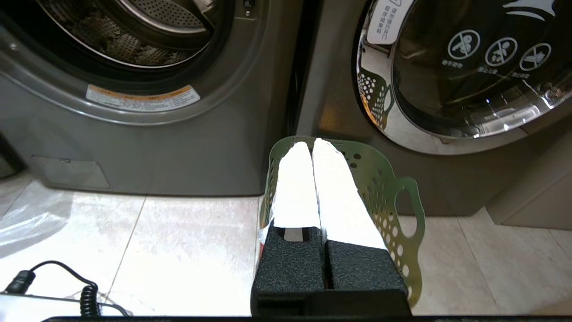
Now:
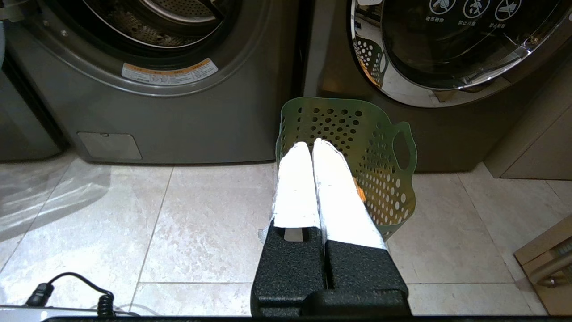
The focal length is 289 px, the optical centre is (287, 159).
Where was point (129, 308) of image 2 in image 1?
out of view
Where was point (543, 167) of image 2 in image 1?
[548, 216]
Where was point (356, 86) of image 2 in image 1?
[356, 126]
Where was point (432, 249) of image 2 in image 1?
[429, 308]
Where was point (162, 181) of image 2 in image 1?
[131, 214]
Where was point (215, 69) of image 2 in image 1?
[197, 98]
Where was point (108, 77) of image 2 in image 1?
[68, 99]
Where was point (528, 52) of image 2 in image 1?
[550, 104]
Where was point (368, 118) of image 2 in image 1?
[368, 163]
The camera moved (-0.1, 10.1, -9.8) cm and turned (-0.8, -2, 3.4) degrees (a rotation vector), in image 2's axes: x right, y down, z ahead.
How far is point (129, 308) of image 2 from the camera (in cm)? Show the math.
Same point in image 1: out of view, so can't triangulate
Estimated depth ≈ 68.2 cm
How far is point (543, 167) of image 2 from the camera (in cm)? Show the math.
Same point in image 1: (548, 216)
Lens distortion: too large to triangulate
Estimated depth ≈ 102.0 cm
